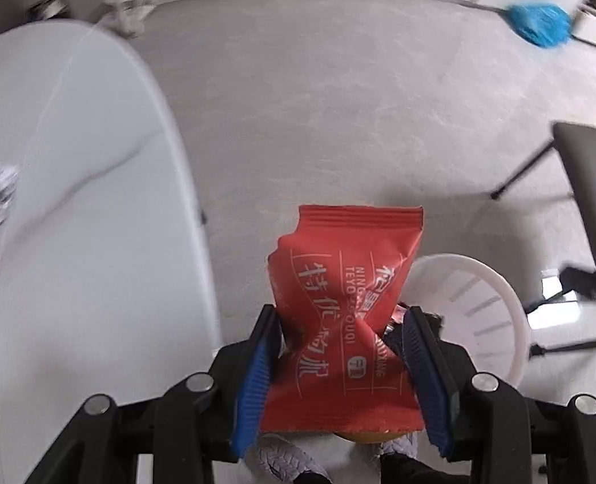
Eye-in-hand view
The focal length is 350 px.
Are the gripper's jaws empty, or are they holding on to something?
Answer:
They are holding a packet between them.
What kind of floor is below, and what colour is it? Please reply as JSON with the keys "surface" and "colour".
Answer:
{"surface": "smooth floor", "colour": "grey"}
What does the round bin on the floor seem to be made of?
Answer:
It seems to be made of plastic.
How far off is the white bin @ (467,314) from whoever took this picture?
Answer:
Around 56.2 cm.
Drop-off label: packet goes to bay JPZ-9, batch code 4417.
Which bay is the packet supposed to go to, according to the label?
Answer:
Bay JPZ-9
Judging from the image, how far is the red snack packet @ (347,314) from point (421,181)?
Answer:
Somewhere around 112.5 cm.
